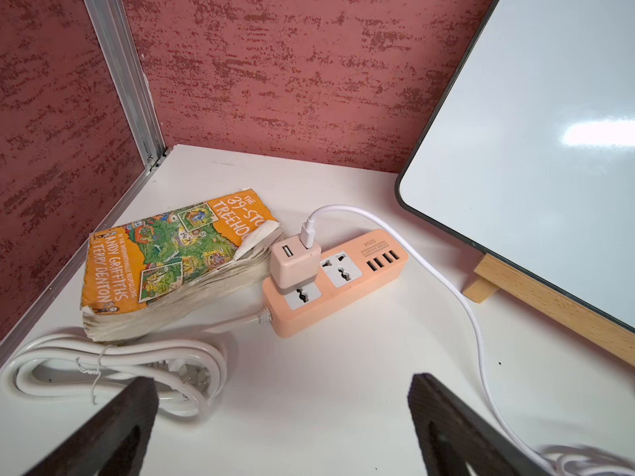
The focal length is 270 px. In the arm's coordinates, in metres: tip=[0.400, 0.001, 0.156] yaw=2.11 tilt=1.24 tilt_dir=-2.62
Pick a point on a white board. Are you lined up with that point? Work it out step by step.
White board: at (536, 169)
Where the gripper would land if it went straight down: (272, 452)
Error right in the picture ≈ 0.227 m
Error up in the picture ≈ 0.177 m
Picture right, in the arm's axes = (cos(yaw), sin(yaw)) = (cos(2.11), sin(2.11)) = (-0.513, 0.858)
Picture up, in the arm's axes = (-sin(yaw), cos(yaw)) = (-0.858, -0.513)
Move = error right × picture right + error up × picture up = 0.227 × (-0.513, 0.858) + 0.177 × (-0.858, -0.513) = (-0.268, 0.104) m
Target = tip + move = (0.400, 0.001) + (-0.268, 0.104) = (0.132, 0.105) m
Length of the move = √((-0.268)² + 0.104²) = 0.287 m
Lined up (within 0.02 m)? 0.287 ≥ 0.02, so no
